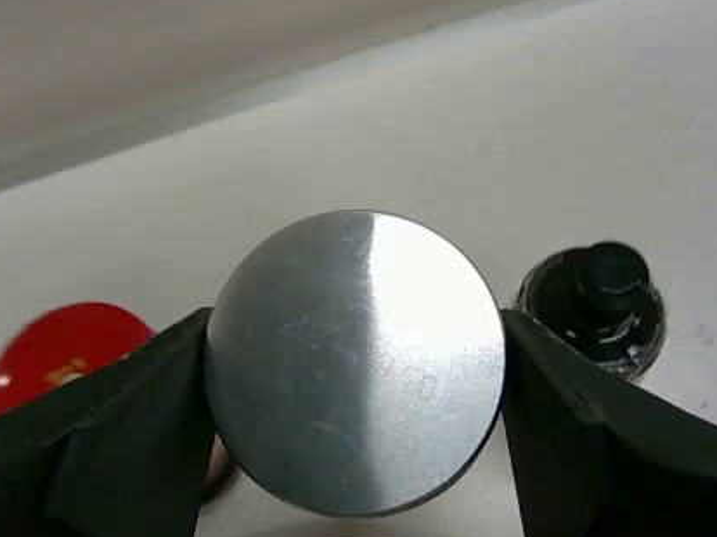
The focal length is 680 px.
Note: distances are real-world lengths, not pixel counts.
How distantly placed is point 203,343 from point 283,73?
1.231 ft

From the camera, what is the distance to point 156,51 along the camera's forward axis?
0.44 meters

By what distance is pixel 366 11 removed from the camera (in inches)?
17.85

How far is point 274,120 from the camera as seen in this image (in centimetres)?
44.4

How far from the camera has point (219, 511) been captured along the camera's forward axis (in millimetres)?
349

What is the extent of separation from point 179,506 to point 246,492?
245 millimetres

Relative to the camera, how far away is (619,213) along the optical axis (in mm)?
394

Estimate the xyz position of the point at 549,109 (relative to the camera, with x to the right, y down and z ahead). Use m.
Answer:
(0.123, -0.102, 0.428)

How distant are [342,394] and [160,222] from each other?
0.33 metres

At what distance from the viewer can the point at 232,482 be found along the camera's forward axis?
35.4 cm

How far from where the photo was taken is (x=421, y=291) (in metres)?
0.13

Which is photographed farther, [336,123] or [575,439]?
[336,123]

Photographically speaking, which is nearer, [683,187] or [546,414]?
[546,414]

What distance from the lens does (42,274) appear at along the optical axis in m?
0.41

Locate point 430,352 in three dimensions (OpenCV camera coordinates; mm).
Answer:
(13, 15, 123)

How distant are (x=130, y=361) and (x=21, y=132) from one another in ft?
1.35

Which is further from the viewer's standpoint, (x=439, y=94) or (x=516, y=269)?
(x=439, y=94)

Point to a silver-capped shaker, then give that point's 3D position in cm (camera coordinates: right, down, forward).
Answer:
[355,364], at (0.0, 1.7, 12.3)
